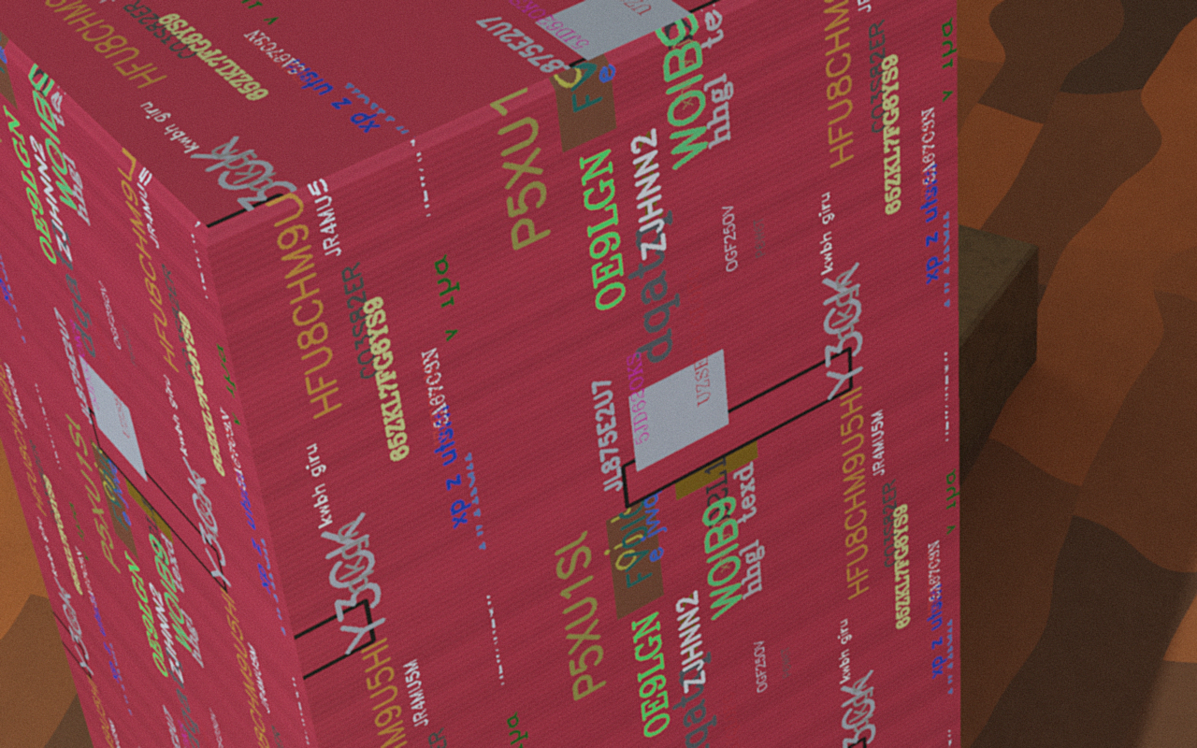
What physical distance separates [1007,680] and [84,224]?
251 mm

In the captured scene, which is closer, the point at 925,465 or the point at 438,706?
the point at 438,706

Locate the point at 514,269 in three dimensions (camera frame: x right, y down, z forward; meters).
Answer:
(-0.007, -0.008, 0.209)

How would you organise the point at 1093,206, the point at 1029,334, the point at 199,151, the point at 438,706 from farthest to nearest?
the point at 1093,206, the point at 1029,334, the point at 438,706, the point at 199,151

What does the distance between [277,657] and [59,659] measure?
9.65 inches

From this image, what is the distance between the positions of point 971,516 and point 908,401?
22.2cm

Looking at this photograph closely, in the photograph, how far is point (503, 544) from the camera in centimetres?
22.4

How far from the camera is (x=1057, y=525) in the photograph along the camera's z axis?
46.1 centimetres

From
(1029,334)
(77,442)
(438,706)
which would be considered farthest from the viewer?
(1029,334)

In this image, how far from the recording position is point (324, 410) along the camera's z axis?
0.20 metres

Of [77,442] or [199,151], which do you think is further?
[77,442]

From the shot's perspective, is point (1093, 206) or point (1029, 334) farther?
point (1093, 206)

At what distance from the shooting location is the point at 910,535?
0.842ft

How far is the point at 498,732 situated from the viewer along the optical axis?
0.24 metres

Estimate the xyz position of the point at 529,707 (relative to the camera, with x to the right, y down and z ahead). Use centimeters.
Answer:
(-0.6, 2.9, 23.6)

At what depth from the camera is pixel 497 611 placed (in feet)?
0.75

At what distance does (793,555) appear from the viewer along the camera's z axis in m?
0.25

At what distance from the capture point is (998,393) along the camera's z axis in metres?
0.48

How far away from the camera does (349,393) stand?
0.674 feet

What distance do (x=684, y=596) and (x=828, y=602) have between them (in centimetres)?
1.9

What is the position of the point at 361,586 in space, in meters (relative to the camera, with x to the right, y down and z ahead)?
(-0.019, 0.017, 0.217)

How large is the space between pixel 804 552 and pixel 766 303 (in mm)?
31

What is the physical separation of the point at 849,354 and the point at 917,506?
2.4 cm
